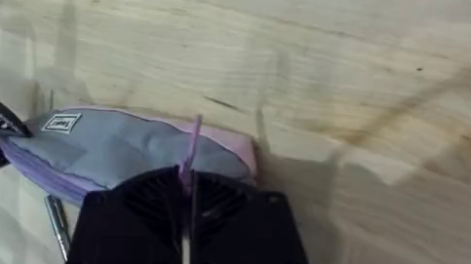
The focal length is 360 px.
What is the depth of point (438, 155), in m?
0.196
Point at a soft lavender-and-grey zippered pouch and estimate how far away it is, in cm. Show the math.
Location: (95, 146)
Edges: (13, 164), (242, 135)
Size in pixels = sqrt((242 - 13)**2 + (164 - 135)**2) = 231 px
Physical size ~ 17.2 cm
Depth = focal length * physical size / size in pixels = 360 * 17.2 / 231 = 26.8 cm
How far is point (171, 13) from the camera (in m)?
0.300
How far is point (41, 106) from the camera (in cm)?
42.0
